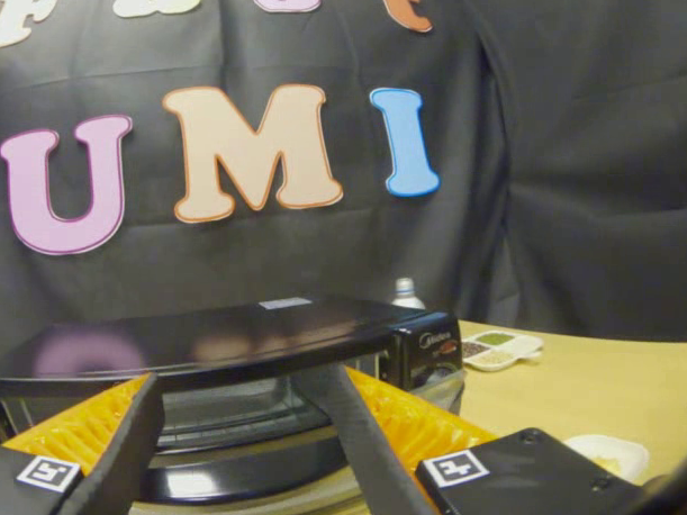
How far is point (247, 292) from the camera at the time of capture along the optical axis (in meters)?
0.689

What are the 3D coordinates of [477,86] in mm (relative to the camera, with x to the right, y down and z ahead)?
(444, -574, 963)

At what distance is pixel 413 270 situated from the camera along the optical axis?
85.8cm

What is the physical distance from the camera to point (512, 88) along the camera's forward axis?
979 mm

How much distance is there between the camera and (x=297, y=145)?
28.77 inches

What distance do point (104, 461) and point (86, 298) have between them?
0.645 metres

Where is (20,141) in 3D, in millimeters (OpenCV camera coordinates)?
(-637, -269, 495)

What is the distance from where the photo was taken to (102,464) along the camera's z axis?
0.066 m

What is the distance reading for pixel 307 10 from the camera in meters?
0.761

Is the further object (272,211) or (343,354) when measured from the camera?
(272,211)

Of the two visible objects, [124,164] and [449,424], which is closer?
[449,424]

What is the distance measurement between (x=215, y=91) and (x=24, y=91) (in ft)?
1.472

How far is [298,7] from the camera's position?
75.3 centimetres

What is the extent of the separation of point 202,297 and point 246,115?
17.19 inches

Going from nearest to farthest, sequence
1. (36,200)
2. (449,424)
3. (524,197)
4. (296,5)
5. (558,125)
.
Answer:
1. (449,424)
2. (36,200)
3. (296,5)
4. (558,125)
5. (524,197)

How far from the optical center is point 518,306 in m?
1.053

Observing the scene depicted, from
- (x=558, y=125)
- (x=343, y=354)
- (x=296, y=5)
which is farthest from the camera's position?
(x=558, y=125)

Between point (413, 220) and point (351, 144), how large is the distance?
248mm

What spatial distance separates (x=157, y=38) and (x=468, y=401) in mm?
992

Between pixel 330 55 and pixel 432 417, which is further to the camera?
pixel 330 55

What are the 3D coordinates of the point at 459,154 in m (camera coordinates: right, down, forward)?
(0.321, -0.301, 0.918)

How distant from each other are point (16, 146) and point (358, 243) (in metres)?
0.774

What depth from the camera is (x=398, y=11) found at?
882mm
